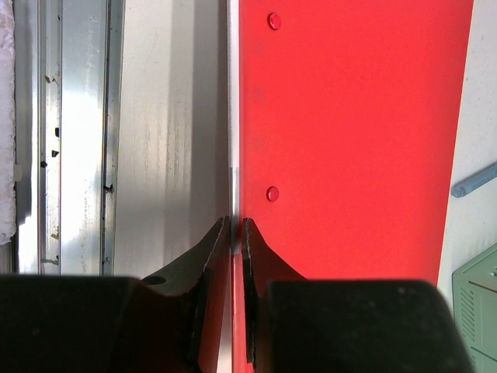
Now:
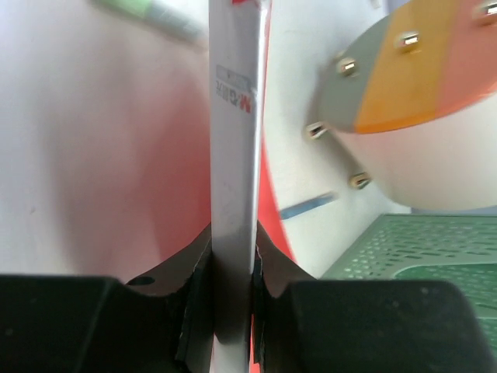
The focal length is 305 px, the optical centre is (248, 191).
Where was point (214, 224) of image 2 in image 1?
moved
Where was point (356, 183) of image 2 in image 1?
out of view
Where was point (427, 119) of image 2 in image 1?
out of view
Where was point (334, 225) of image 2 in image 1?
out of view
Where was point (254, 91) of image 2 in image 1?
moved
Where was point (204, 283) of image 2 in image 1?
on the gripper
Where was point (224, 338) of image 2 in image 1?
moved
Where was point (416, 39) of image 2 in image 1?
out of view
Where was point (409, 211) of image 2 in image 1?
out of view
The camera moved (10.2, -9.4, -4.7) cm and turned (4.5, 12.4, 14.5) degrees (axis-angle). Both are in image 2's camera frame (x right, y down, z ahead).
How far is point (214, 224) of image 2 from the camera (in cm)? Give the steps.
In image 1: it moved, so can't triangulate
Depth ≈ 9.3 cm
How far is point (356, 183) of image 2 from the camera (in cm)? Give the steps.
In image 1: out of view, so can't triangulate
Depth ≈ 48.4 cm
